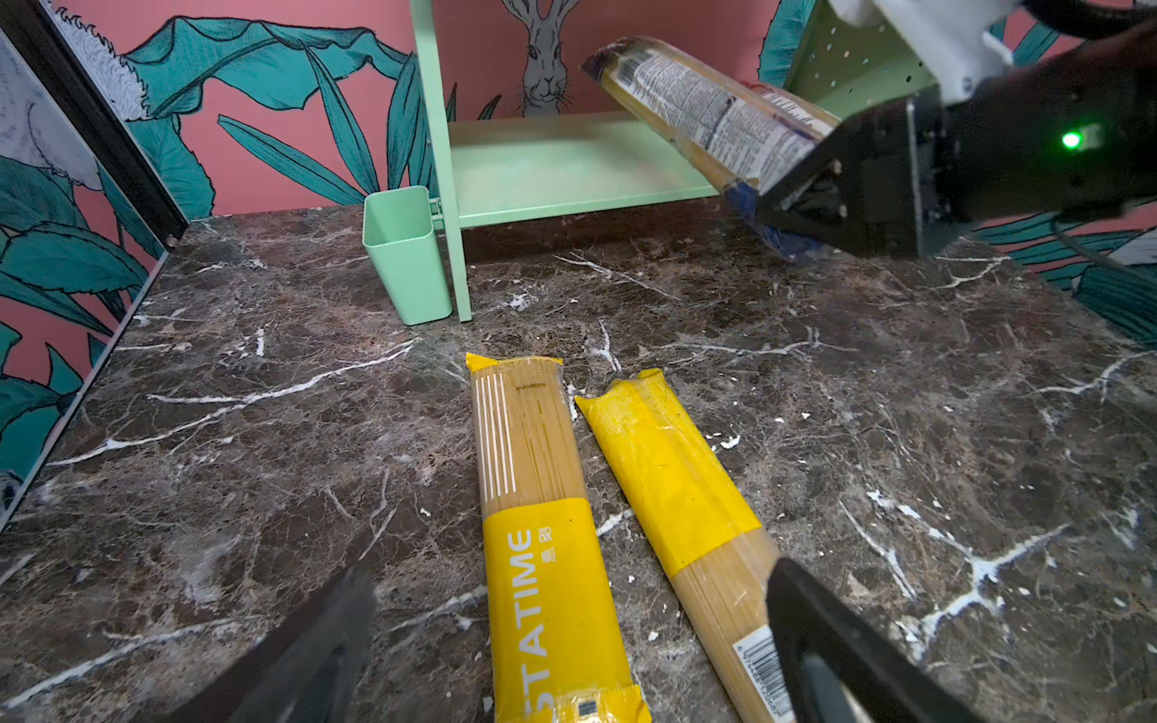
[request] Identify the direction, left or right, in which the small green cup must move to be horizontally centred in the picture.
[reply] Right
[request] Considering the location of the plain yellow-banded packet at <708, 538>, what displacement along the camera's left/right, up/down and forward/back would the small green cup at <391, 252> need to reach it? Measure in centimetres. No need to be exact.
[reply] Right 25 cm, down 20 cm, back 8 cm
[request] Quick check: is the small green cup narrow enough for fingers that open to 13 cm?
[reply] Yes
